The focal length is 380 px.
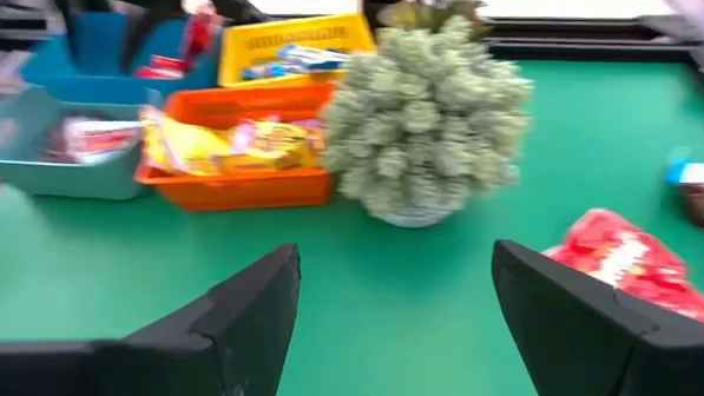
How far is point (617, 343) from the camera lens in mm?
60

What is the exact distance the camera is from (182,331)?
0.060m

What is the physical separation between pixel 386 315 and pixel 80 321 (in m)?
0.227

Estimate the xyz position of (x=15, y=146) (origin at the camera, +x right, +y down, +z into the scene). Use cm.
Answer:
(-32.3, -4.9, 36.7)

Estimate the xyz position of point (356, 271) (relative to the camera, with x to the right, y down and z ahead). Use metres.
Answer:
(0.004, 0.058, 0.298)

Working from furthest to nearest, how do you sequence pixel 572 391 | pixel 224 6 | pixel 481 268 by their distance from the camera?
pixel 224 6, pixel 481 268, pixel 572 391

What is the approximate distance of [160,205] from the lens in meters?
0.349

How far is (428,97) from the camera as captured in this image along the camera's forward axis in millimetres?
234

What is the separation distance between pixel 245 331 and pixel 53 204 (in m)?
0.390

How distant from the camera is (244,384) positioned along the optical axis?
6.8cm

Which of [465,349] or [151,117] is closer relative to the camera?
[465,349]

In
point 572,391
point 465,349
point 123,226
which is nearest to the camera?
point 572,391

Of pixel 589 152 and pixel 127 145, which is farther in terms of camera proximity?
pixel 589 152

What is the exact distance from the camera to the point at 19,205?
14.08 inches

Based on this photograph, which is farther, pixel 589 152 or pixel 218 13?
pixel 218 13

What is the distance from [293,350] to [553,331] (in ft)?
0.715

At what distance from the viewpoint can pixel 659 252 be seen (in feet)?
0.922

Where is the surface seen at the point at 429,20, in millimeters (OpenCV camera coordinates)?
(67, -152, 325)

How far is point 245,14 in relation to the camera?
45.6cm

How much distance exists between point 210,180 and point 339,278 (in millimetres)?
124

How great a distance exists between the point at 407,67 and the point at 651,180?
26.6 centimetres

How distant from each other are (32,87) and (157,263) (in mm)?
228

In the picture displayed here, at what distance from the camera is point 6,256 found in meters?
0.323
